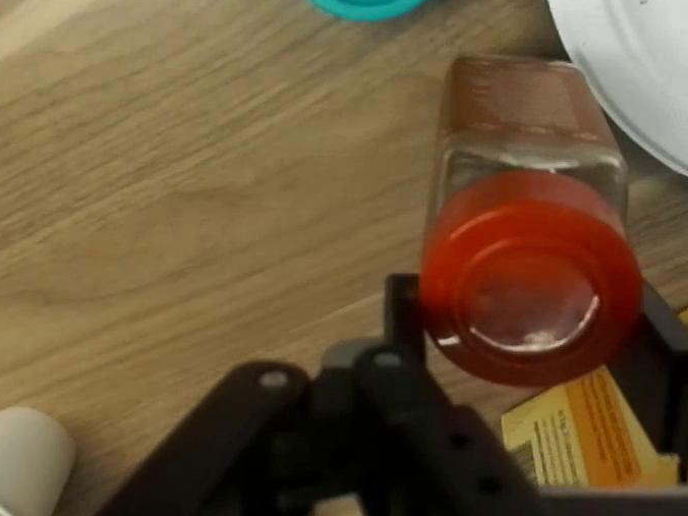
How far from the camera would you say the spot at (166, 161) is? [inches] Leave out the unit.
11.7
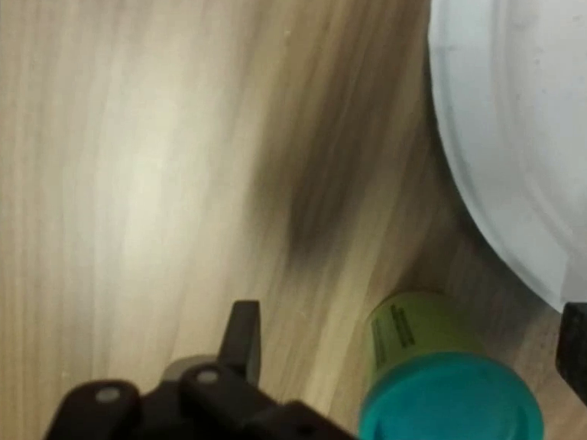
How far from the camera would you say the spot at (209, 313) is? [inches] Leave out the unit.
7.9
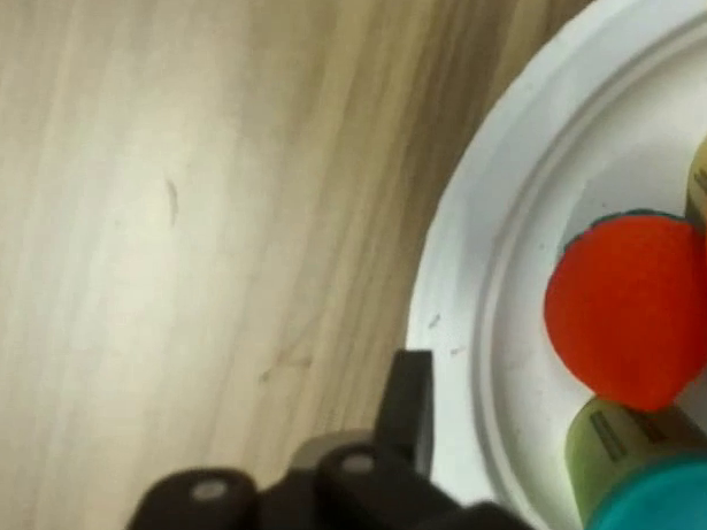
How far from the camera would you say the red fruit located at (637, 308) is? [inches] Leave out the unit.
7.3
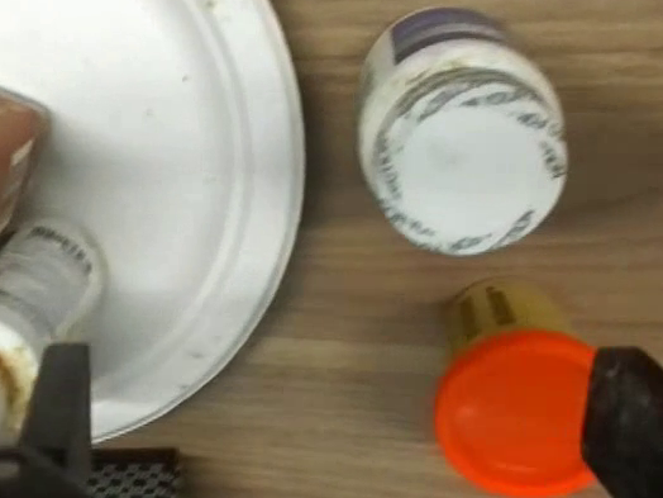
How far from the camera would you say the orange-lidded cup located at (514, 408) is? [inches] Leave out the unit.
10.5
